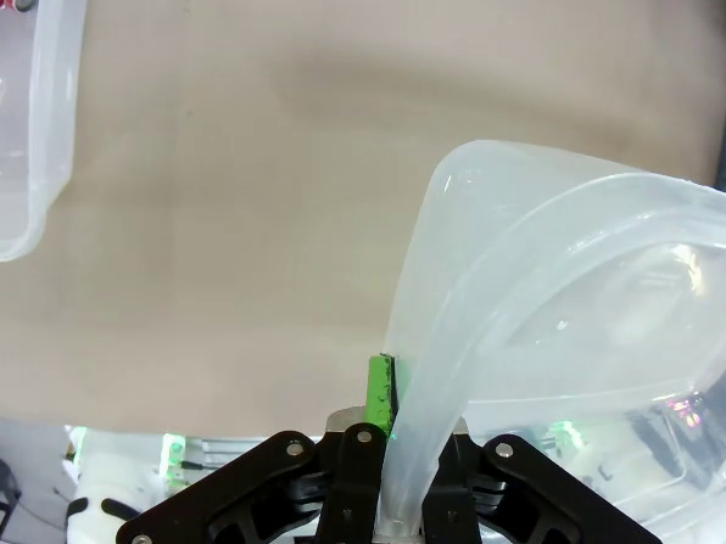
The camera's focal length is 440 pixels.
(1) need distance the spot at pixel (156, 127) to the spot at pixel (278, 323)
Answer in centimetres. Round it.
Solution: 20 cm
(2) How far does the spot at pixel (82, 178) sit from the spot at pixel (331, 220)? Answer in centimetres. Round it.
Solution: 21 cm
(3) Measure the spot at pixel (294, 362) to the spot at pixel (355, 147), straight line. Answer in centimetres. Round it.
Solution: 21 cm
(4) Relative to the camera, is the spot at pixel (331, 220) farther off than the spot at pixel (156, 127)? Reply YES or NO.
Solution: YES
